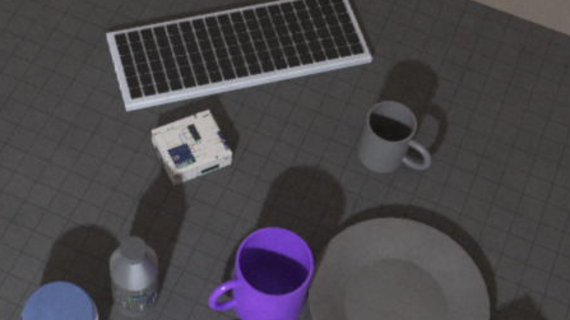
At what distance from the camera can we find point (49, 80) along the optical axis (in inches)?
58.53

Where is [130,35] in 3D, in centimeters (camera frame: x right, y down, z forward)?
(-21.9, -17.8, 151.9)

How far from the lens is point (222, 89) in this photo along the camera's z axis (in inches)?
58.98

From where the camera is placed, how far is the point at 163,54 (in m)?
1.51

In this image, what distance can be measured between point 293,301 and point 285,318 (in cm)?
4.4

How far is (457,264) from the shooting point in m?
1.39

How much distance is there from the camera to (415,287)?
1377 mm

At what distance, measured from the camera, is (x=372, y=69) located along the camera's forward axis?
1.55m

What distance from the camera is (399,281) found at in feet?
4.53

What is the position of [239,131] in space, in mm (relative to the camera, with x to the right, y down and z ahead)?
(-63, -38, 1474)

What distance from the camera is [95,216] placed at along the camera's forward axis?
1.39 m

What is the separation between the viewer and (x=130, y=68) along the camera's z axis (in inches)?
58.66

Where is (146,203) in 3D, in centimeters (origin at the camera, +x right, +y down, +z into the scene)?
(-18.2, 5.7, 140.4)
